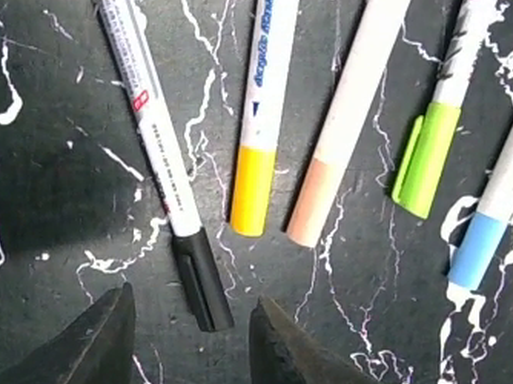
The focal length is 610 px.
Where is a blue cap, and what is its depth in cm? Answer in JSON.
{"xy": [486, 232], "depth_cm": 23.4}
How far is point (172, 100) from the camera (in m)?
0.196
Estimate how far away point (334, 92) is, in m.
0.209
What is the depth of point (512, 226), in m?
0.249
